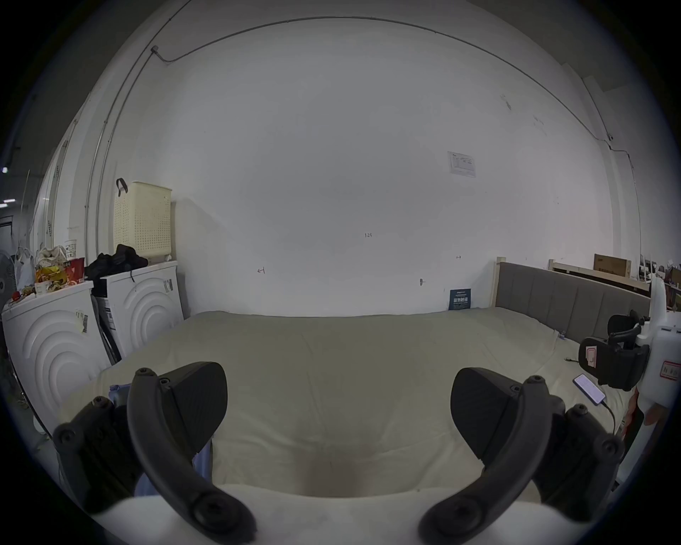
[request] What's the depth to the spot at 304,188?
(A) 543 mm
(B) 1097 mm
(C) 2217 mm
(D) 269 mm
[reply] (B)
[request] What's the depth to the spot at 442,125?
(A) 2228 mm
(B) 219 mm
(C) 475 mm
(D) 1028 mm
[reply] (D)
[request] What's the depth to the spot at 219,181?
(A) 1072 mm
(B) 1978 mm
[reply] (A)
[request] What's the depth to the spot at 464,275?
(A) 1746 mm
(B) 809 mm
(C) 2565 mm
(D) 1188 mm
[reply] (D)
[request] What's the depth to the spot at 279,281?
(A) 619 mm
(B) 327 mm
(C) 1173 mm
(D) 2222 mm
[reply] (C)
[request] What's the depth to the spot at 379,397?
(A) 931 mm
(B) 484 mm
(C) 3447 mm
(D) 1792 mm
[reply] (B)
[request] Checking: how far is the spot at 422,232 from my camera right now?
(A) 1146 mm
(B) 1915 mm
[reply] (A)
